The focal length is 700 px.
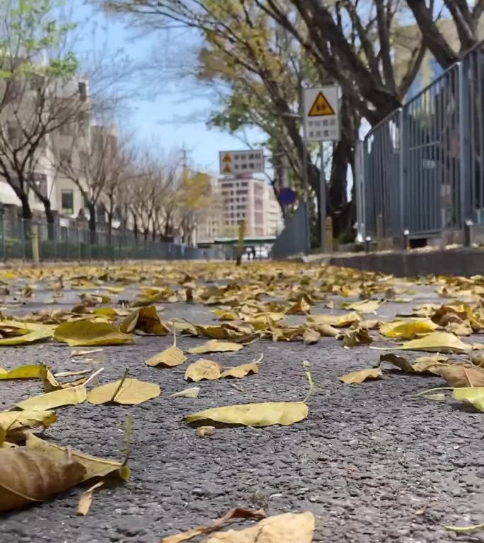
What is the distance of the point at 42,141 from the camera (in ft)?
108

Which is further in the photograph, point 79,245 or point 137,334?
point 79,245

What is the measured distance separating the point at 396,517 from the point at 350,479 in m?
0.16

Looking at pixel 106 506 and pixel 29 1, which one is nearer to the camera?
pixel 106 506

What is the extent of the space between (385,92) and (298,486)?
10.2 metres

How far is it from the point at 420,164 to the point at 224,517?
22.2 ft

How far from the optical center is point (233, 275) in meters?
9.22

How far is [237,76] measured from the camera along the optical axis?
68.4ft

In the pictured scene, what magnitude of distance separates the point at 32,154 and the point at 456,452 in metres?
28.6

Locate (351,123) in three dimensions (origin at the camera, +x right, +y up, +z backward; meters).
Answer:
(2.92, 3.96, -18.73)

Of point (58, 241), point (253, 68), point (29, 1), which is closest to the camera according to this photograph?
point (253, 68)

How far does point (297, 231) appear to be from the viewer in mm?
22125

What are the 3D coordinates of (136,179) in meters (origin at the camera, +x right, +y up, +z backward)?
(-7.34, 6.45, -49.03)

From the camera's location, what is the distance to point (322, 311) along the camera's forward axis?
12.4 ft

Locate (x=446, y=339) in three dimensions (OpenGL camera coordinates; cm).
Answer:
(65, -22, -224)

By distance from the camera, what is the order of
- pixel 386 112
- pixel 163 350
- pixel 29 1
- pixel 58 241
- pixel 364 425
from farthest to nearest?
1. pixel 58 241
2. pixel 29 1
3. pixel 386 112
4. pixel 163 350
5. pixel 364 425

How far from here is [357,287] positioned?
18.3 ft

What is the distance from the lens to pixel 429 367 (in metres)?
1.88

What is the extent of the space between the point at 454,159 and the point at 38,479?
19.1ft

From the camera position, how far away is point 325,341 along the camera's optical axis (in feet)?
8.56

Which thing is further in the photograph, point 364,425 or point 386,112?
point 386,112

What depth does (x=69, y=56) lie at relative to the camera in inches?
959

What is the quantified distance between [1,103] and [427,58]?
13.9m
